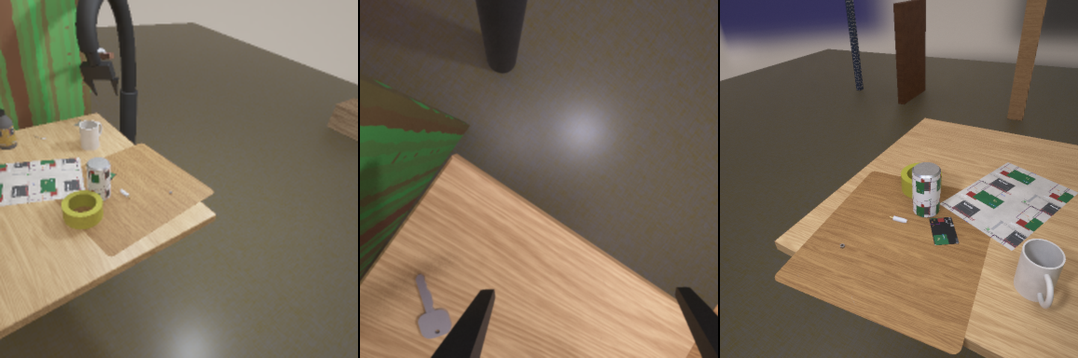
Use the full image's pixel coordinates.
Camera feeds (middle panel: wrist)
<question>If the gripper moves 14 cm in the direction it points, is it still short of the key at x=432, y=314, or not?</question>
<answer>no</answer>
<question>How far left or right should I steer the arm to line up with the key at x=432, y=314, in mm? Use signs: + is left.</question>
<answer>119</answer>
